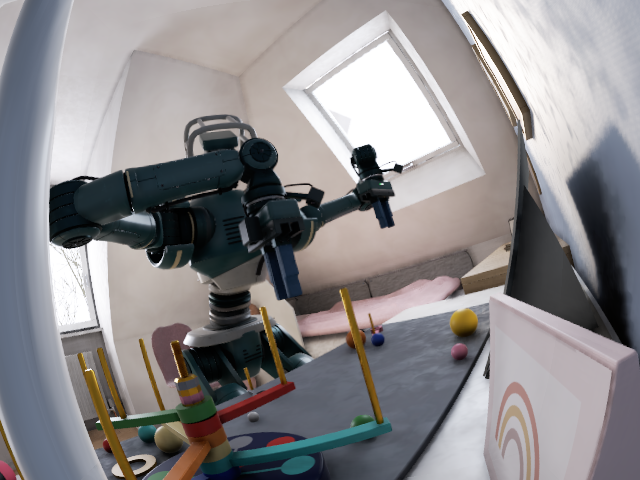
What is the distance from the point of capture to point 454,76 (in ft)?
5.017

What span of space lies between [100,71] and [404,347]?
216.5 centimetres

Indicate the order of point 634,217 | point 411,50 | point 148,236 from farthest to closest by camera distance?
point 411,50 → point 148,236 → point 634,217

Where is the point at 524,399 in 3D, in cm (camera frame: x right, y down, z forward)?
(9.7, 7.5, 11.0)

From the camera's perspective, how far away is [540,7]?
156 millimetres

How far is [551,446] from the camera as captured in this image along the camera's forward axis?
0.073m

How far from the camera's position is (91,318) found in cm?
228.6

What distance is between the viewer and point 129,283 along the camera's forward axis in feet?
6.389

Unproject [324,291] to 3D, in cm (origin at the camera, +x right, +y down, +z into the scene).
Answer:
(4.7, 53.6, 319.3)

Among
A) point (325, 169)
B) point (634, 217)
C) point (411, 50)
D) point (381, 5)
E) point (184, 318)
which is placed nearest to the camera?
point (634, 217)

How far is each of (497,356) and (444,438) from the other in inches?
4.84

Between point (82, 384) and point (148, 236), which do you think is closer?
point (148, 236)

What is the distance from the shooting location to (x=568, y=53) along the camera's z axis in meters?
0.160

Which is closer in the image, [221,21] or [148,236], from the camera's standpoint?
[148,236]

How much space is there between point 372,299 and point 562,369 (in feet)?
8.686

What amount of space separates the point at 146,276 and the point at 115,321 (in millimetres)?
445

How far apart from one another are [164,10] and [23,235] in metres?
1.892

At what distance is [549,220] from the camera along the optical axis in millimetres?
1463

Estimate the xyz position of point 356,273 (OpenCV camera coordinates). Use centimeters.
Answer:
(34.8, 31.9, 292.3)

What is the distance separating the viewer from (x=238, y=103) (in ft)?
6.877

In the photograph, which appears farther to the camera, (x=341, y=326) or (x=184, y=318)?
(x=184, y=318)

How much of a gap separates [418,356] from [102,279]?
93.32 inches

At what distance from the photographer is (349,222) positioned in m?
2.548
